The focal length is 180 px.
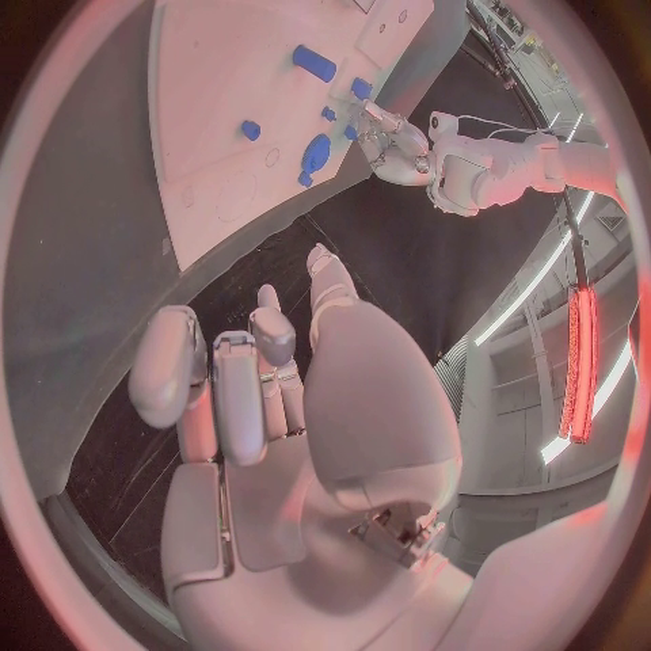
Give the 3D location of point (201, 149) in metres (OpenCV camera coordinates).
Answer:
(-0.092, -0.109, 0.099)

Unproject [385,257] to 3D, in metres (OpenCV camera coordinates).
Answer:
(0.378, -0.310, 0.976)

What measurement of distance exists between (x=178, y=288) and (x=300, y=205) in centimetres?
28.1

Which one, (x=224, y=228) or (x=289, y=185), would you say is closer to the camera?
(x=224, y=228)

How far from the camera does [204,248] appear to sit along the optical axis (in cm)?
20.3

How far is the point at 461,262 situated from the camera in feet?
2.83

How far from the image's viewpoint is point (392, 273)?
3.277 feet

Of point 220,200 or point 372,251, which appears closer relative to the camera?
point 220,200

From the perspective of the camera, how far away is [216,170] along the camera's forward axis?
5.50 inches

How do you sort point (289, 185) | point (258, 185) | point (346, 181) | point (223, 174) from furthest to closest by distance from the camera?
point (346, 181) → point (289, 185) → point (258, 185) → point (223, 174)

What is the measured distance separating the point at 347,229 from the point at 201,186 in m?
0.93

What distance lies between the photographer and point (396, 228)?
2.963 ft

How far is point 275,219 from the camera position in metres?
0.33

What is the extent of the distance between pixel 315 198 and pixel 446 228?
845 millimetres

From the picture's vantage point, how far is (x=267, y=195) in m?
0.25

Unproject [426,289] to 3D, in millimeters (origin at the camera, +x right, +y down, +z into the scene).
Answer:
(646, -171, 986)

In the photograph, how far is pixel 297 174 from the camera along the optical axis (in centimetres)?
27.0

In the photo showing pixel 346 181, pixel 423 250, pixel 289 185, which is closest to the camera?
pixel 289 185

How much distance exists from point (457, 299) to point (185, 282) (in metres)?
1.29

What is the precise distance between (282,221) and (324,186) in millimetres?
141

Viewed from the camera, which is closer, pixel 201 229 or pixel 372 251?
pixel 201 229

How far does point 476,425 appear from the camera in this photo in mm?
1433

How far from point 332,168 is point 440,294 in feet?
3.10
